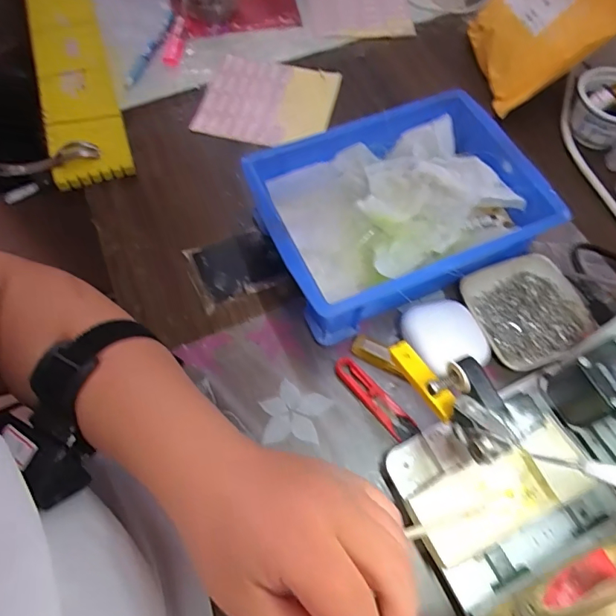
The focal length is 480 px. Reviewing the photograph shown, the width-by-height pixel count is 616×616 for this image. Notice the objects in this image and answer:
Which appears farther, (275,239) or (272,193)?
(272,193)

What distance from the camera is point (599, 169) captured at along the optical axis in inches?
21.58

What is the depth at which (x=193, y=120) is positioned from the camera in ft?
1.847

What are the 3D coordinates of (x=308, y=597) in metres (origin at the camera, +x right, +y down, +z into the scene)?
(0.000, 0.114, 0.188)

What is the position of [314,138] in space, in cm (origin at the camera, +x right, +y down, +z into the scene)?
(0.6, -16.3, 45.9)

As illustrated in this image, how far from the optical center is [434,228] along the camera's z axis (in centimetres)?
43.7

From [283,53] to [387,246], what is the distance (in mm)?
386

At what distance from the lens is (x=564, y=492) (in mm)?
331

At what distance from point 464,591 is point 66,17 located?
79.0cm

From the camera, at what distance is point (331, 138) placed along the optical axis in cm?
46.5

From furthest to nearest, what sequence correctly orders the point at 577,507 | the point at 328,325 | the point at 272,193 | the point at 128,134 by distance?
the point at 128,134
the point at 272,193
the point at 328,325
the point at 577,507

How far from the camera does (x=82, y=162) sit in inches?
20.45

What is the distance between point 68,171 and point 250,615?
1.555 feet

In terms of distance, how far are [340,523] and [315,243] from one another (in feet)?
0.980

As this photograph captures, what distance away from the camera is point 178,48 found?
2.043ft

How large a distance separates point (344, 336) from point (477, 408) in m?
0.176

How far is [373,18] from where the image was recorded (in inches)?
29.95

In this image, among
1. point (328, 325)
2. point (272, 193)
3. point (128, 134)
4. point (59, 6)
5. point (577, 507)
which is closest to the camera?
point (577, 507)

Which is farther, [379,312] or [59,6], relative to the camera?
[59,6]

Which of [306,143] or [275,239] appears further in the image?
[306,143]

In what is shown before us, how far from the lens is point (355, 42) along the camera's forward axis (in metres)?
0.660

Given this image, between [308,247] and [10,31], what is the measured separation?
25.16 inches

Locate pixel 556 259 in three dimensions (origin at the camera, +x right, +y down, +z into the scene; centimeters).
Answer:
(25.7, -5.0, 49.3)
